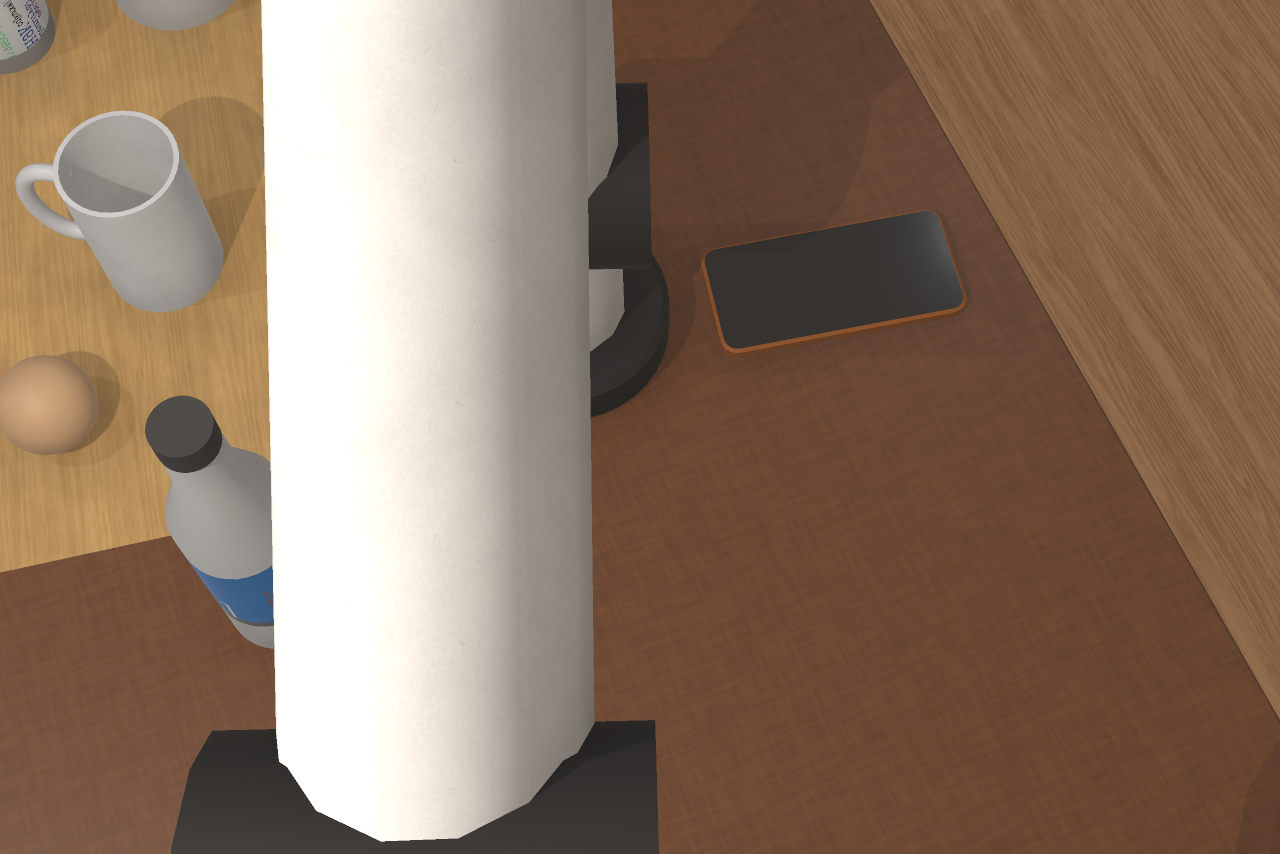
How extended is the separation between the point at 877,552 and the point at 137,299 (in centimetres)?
46.0

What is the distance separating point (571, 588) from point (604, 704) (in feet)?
1.914

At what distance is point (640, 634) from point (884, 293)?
0.254 meters

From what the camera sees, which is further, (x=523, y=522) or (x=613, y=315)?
(x=613, y=315)

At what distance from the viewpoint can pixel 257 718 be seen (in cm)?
95.6

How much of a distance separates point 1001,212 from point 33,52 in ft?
4.276

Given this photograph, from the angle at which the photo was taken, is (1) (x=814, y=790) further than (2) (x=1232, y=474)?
No

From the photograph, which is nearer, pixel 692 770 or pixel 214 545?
pixel 214 545

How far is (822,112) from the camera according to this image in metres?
1.114

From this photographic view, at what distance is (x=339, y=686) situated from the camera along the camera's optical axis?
1.218 feet

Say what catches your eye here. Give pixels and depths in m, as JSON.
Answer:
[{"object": "mug", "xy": [142, 240], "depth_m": 0.986}, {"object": "ball", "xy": [47, 405], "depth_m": 0.977}]

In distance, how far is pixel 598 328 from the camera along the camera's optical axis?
0.990m

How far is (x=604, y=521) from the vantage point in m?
1.001

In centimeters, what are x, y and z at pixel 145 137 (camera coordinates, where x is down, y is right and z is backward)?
(-16.5, -28.2, -100.6)

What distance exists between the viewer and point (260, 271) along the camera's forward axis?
3.512 ft

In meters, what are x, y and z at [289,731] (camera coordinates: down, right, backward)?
(0.066, -0.076, -0.383)

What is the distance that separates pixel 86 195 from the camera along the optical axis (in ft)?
3.343

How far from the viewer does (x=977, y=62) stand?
2227 millimetres
